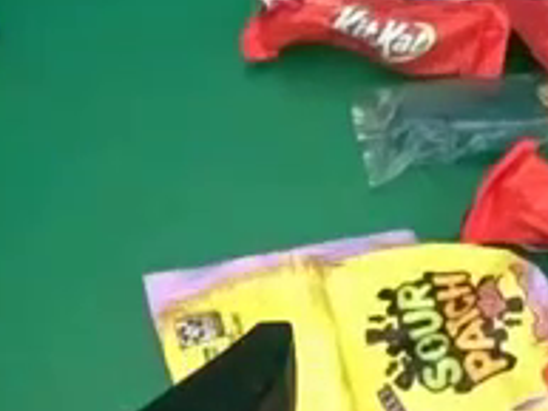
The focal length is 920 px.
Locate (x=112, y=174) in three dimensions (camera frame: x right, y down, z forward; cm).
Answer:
(-4.8, -0.9, 27.9)

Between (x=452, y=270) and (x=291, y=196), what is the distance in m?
0.055

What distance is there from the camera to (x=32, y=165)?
0.916 ft

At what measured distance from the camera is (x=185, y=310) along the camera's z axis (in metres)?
0.256

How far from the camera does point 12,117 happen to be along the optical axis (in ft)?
0.939

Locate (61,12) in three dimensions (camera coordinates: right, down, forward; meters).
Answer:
(-0.069, -0.063, 0.304)

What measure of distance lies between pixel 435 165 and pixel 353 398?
3.18 inches

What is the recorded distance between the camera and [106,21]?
303 mm

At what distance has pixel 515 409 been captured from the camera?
0.234 metres

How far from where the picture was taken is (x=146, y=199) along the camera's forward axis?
0.276 m

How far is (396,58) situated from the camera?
0.284 metres

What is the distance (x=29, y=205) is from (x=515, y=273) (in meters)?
0.140

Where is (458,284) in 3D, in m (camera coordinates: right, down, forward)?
(0.051, 0.022, 0.250)

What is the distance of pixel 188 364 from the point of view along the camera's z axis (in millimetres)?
247

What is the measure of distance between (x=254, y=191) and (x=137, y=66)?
5.8 cm

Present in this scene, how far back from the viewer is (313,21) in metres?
0.283

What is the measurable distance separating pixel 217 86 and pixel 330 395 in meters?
0.107
